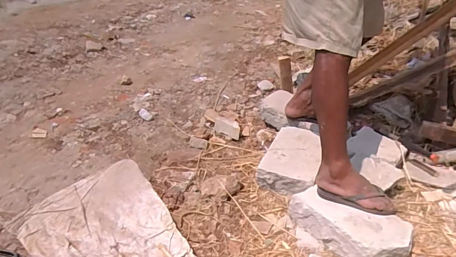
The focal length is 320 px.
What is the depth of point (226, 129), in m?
1.457
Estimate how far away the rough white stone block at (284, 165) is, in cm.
123.1
